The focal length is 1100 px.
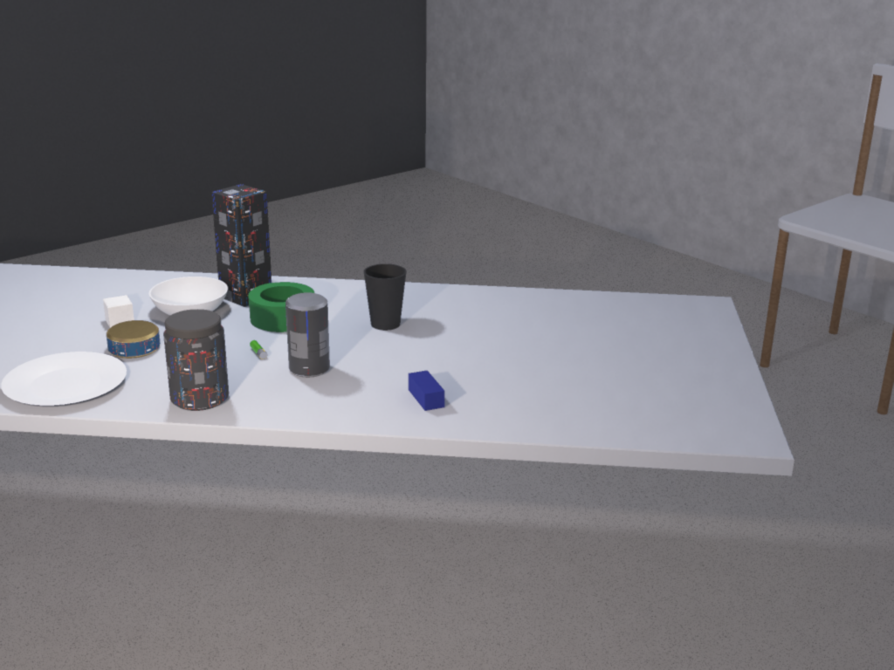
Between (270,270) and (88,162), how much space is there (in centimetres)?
236.3

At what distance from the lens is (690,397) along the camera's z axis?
1.702m

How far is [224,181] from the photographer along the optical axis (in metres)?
4.508

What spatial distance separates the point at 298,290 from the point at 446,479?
2.900ft

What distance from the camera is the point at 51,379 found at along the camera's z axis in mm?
1719

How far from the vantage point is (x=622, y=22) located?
4106 mm

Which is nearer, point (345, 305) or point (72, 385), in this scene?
point (72, 385)

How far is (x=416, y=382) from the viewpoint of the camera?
1.671m

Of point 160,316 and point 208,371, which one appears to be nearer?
point 208,371

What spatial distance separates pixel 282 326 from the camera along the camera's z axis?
6.229 ft

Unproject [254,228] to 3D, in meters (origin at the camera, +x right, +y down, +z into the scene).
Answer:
(-0.344, -0.191, 1.964)

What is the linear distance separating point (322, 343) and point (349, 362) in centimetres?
8.4

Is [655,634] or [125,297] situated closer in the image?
[125,297]

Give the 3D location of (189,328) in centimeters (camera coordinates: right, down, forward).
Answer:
(-37.2, -0.9, 159.0)

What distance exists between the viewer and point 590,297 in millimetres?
2065

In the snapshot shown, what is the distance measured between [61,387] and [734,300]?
2.605m

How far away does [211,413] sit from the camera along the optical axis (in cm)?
163.2
